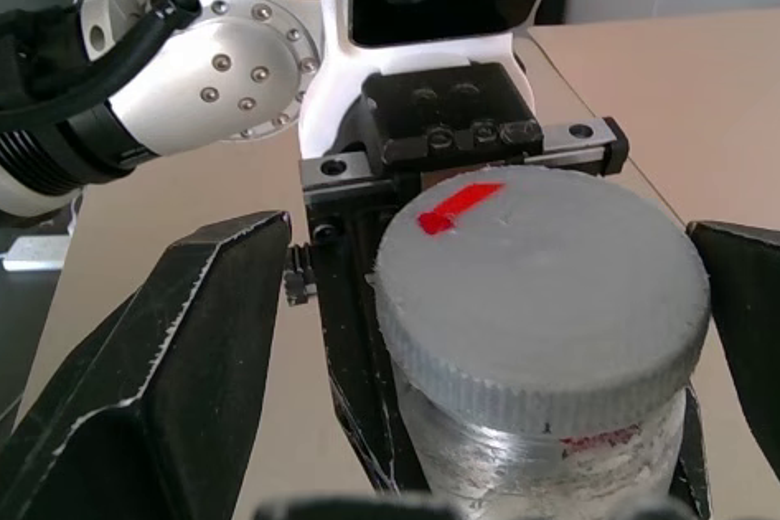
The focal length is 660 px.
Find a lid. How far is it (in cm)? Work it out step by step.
Location: (541, 288)
Edge pixels: (378, 301), (708, 301)
Span in pixels = 708 - 378 = 330 px
True span ~ 4.4 cm
Depth = focal length * true span / span in pixels = 660 * 4.4 / 330 = 8.8 cm
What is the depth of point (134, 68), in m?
0.143
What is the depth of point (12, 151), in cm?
20.7
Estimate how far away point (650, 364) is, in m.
0.079
